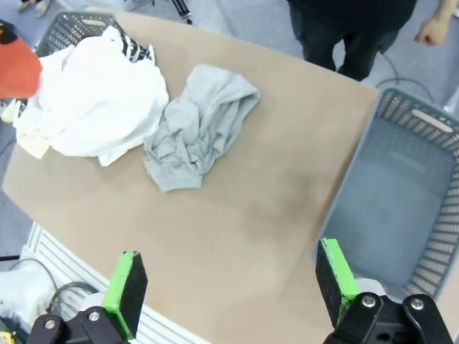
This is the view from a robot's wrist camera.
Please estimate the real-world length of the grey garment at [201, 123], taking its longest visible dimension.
About 26.4 cm
